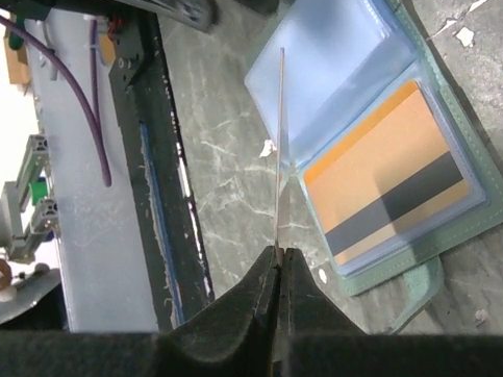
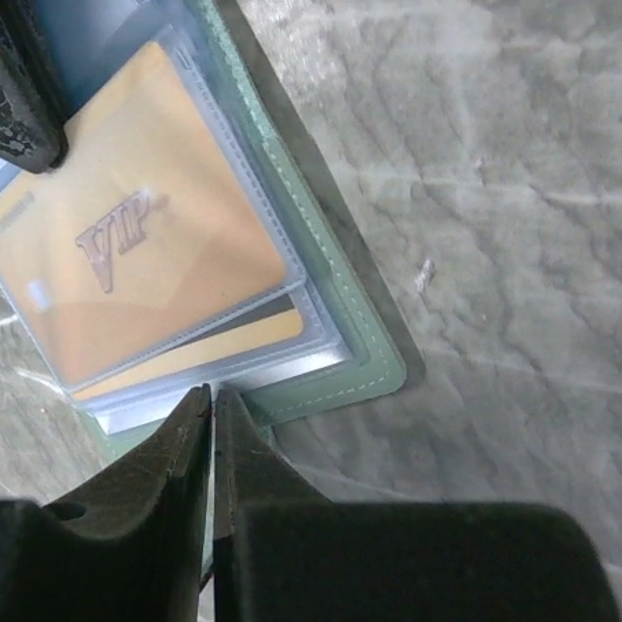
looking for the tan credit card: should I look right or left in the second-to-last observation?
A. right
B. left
A
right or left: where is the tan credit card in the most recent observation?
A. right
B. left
B
